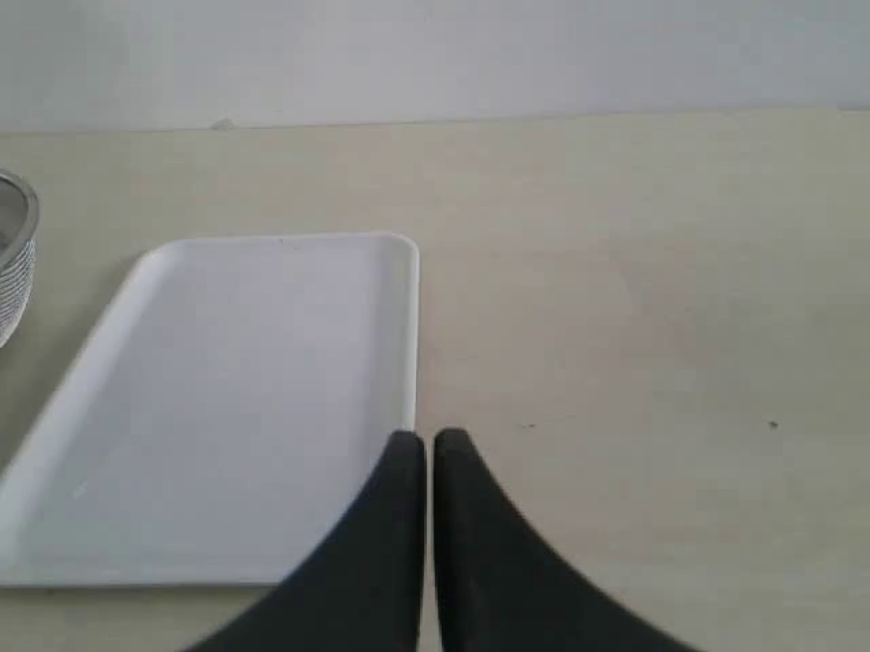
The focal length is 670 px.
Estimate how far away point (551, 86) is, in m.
0.693
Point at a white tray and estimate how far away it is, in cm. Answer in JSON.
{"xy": [222, 414], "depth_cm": 38.3}
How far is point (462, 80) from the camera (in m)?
0.688
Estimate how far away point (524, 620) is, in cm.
6.3
